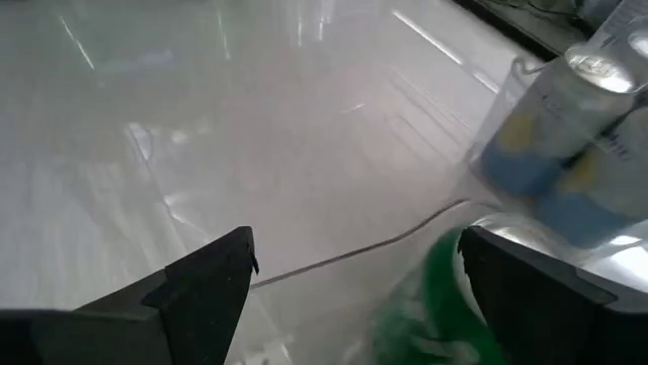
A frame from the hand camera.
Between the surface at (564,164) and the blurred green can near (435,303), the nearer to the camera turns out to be the blurred green can near (435,303).
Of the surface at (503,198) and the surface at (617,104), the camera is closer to the surface at (617,104).
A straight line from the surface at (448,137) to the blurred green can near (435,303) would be 26.1 centimetres long.
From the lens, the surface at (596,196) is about 23.2 centimetres away.
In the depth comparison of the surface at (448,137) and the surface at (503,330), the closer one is the surface at (503,330).
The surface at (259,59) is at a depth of 39.4 centimetres.
